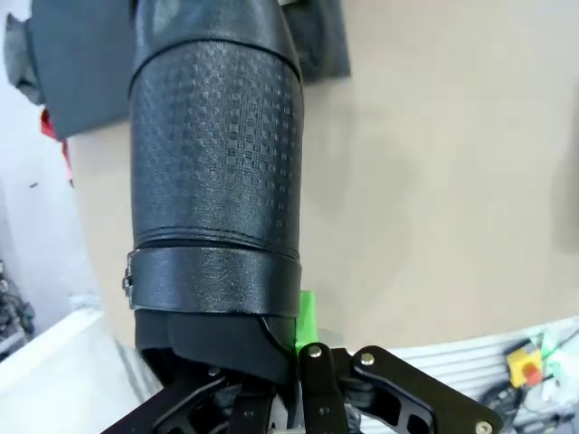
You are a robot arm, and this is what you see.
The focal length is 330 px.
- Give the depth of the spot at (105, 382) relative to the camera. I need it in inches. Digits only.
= 56.9
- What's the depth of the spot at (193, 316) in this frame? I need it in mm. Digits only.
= 92
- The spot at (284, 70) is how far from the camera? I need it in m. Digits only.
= 0.108
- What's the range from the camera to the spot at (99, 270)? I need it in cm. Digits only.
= 51.1
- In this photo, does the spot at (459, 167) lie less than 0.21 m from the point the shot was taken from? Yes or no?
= no
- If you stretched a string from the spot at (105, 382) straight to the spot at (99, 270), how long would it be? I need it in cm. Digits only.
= 140.3
